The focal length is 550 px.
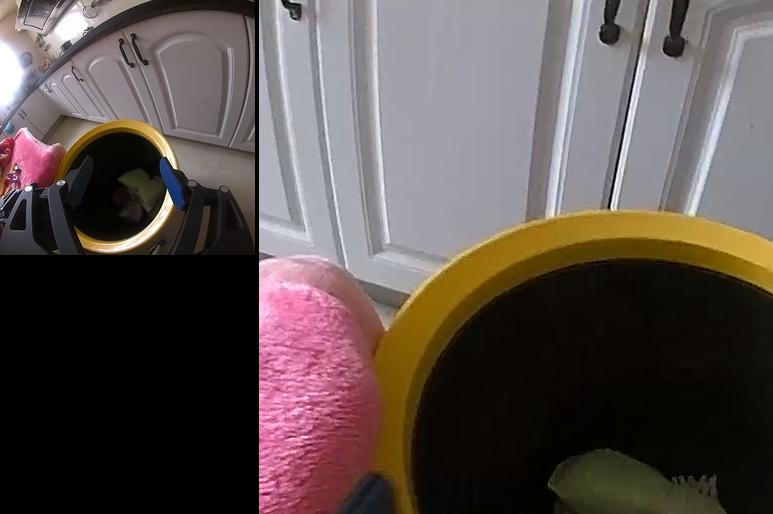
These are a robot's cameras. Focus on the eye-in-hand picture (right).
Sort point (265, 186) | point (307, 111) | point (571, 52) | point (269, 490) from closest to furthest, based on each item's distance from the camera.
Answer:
1. point (269, 490)
2. point (571, 52)
3. point (307, 111)
4. point (265, 186)

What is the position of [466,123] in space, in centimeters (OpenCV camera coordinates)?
(-6.0, -15.5, 62.5)

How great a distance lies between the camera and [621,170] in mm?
588

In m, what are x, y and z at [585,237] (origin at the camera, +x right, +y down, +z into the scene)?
(0.037, -0.011, 0.293)

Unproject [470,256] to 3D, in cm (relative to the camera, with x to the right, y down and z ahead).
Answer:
(-2.2, -0.1, 27.1)

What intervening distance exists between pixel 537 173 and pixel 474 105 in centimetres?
10.9

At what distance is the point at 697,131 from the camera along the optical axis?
0.53 metres

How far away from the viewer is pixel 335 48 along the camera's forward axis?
24.59 inches

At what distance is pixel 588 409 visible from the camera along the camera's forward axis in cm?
35.8

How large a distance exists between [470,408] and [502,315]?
0.169ft

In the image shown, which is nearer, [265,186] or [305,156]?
[305,156]

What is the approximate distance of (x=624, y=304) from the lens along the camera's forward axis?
0.31 metres

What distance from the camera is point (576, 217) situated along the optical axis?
0.30 m

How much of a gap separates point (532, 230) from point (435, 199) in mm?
441

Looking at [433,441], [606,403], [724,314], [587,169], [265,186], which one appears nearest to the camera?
[433,441]

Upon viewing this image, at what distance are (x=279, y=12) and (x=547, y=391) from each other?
598mm

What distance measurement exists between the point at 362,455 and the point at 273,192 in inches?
30.25

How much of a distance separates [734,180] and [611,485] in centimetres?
35.2

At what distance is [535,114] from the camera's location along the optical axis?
0.59 m

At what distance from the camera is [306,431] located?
14.5 cm

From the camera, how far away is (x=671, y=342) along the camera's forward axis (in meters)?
0.33

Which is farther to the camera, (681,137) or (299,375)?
(681,137)

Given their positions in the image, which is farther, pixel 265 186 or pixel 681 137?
pixel 265 186
